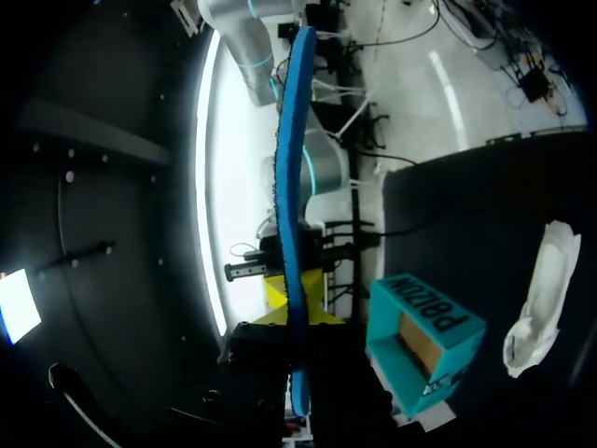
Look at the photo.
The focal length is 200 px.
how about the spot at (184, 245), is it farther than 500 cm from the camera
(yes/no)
no
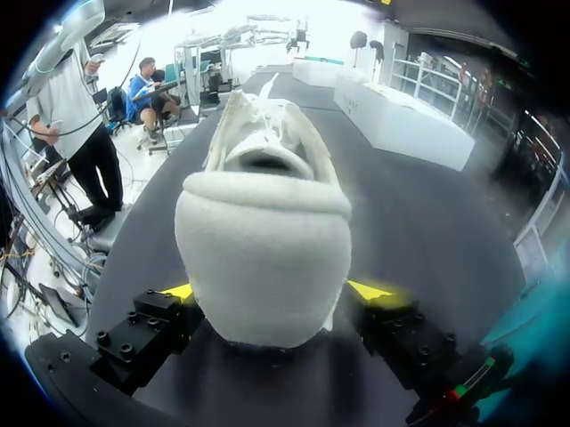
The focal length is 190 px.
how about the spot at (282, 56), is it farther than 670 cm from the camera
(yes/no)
no
